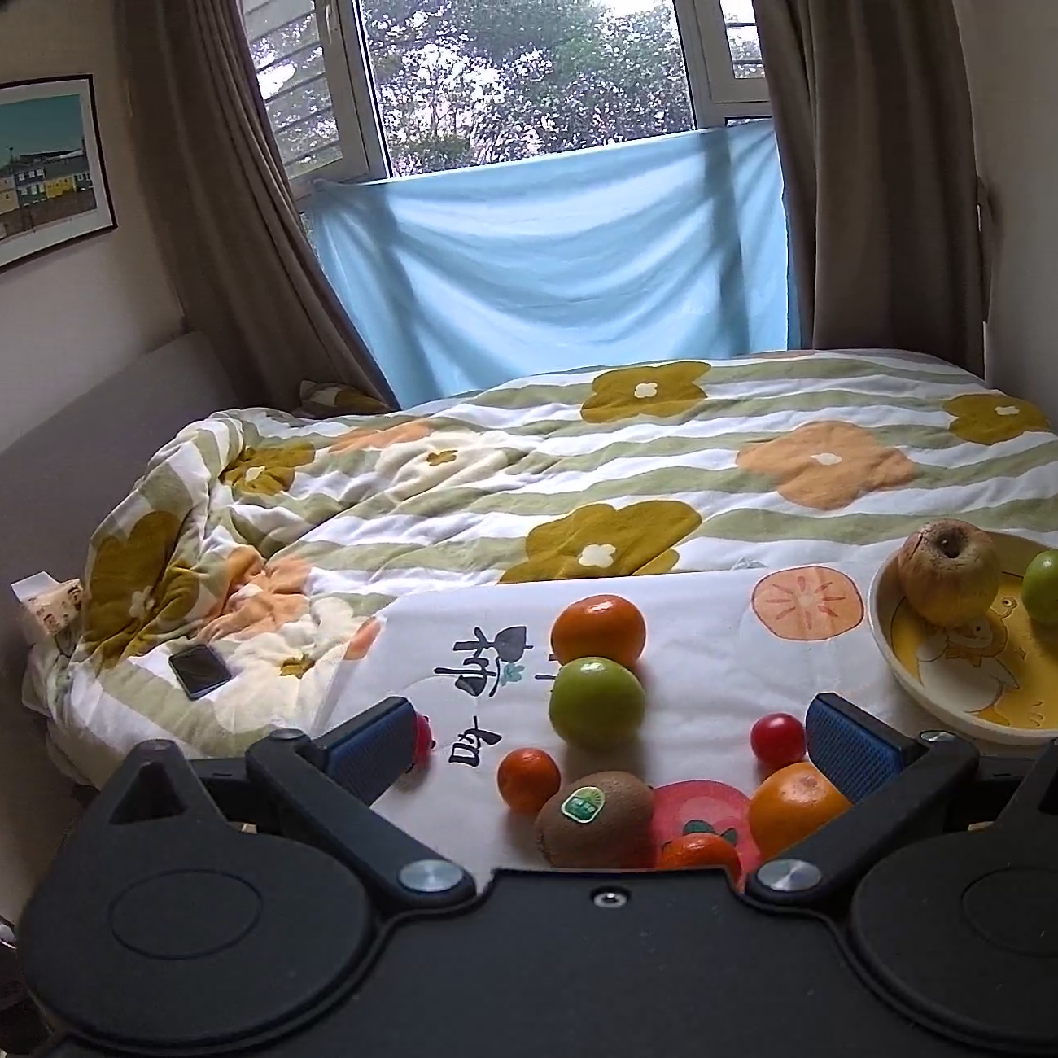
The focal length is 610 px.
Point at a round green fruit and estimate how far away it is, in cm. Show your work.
Position in the image: (595, 703)
Opposite edges: (552, 691), (642, 717)
Apparent size = √((642 - 552)² + (717 - 691)²) = 94 px
Actual size ≈ 5.5 cm
Distance from the camera = focal length · actual size / apparent size = 610 · 5.5 / 94 = 35.7 cm
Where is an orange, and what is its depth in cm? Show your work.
Position in the image: (600, 626)
Opposite edges: (552, 626), (646, 633)
Apparent size = √((646 - 552)² + (633 - 626)²) = 94 px
Actual size ≈ 6.1 cm
Distance from the camera = focal length · actual size / apparent size = 610 · 6.1 / 94 = 39.6 cm
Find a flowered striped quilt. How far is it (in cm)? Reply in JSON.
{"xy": [264, 538], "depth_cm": 103.5}
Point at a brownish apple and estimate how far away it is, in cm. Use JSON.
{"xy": [947, 563], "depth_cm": 34.8}
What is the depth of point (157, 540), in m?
0.860
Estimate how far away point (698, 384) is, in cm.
124.4
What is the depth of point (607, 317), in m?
1.610
